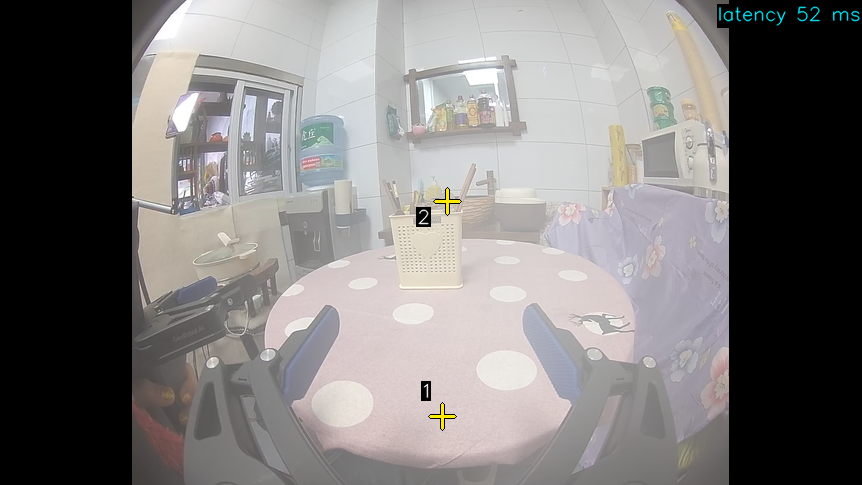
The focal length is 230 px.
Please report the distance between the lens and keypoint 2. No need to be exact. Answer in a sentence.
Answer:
The range from the camera to keypoint 2 is 478mm.
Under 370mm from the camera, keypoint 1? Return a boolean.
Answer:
True
